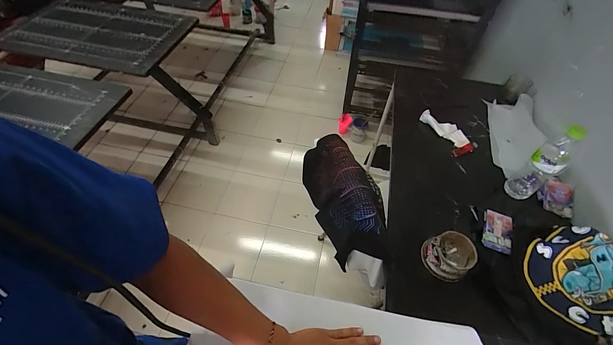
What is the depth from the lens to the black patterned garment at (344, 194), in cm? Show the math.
Opposite edges: (334, 134), (384, 264)
Actual size across the line of sight ≈ 36.5 cm
Size in pixels = √((384 − 334)² + (264 − 134)²) = 139 px
Focal length ≈ 290 px
Depth = focal length × actual size / size in pixels = 290 × 36.5 / 139 = 76.2 cm
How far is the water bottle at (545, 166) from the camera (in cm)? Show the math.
Opposite edges: (506, 194), (586, 132)
Actual size across the line of sight ≈ 23.9 cm
Size in pixels = √((586 − 506)² + (194 − 132)²) = 101 px
Depth = focal length × actual size / size in pixels = 290 × 23.9 / 101 = 68.6 cm
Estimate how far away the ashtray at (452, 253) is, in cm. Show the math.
Opposite edges: (420, 256), (478, 256)
Actual size across the line of sight ≈ 12.8 cm
Size in pixels = 478 − 420 = 58 px
Depth = focal length × actual size / size in pixels = 290 × 12.8 / 58 = 64.0 cm
